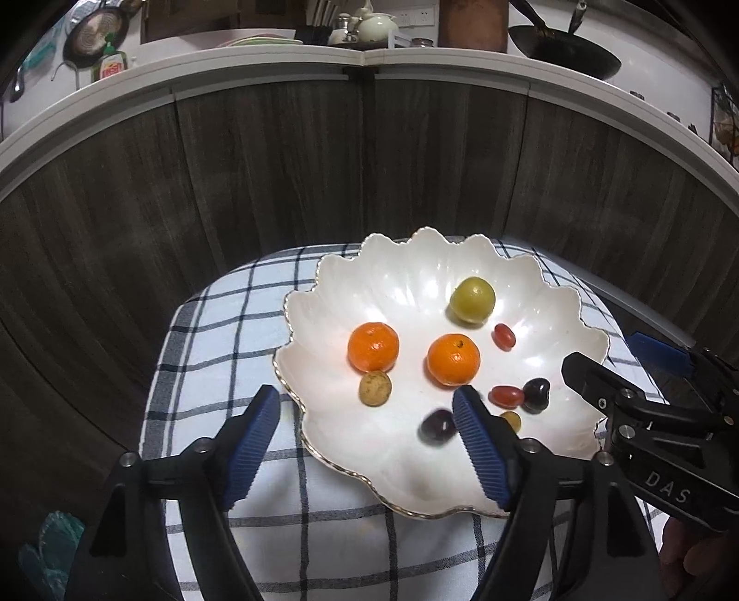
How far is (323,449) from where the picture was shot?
14.3cm

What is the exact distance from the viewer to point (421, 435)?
20.3 cm

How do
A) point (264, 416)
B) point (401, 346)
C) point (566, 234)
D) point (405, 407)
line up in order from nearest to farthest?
point (264, 416), point (405, 407), point (401, 346), point (566, 234)

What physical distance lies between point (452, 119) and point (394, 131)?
0.148 meters

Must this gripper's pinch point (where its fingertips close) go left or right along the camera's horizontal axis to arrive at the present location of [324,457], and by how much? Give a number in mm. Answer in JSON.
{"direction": "left", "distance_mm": 21}

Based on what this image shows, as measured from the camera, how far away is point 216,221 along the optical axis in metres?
0.431

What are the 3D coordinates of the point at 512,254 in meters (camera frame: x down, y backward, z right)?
(-0.093, -0.392, 0.228)

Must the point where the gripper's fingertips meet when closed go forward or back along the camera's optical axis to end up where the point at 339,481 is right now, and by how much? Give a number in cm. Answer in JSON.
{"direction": "forward", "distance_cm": 5.1}

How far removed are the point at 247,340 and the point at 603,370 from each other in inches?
11.66

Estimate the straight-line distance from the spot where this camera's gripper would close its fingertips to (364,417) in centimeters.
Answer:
9.3

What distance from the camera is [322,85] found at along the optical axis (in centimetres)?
44.5

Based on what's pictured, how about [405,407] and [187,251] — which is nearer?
[405,407]

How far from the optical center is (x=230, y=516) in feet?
0.498

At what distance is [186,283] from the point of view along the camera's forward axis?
43.0 centimetres

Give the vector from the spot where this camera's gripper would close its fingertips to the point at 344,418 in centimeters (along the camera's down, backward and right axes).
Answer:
(4.3, -7.1, -1.5)

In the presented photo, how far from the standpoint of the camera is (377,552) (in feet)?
0.466

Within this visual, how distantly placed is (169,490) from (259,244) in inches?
21.31

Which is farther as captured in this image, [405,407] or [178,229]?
[178,229]

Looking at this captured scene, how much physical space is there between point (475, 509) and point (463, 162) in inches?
23.50

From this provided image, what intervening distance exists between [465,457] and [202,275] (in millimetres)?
492

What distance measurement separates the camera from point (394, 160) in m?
0.607

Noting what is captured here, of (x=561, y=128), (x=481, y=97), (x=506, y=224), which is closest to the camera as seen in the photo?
(x=561, y=128)

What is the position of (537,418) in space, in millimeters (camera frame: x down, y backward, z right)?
(90, -202, 149)

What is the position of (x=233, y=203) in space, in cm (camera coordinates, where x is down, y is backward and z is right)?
(-19.9, -44.1, -23.6)

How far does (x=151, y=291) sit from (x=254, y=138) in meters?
0.319

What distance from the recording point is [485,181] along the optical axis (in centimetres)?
50.8

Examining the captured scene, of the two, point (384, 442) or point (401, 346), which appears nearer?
point (384, 442)
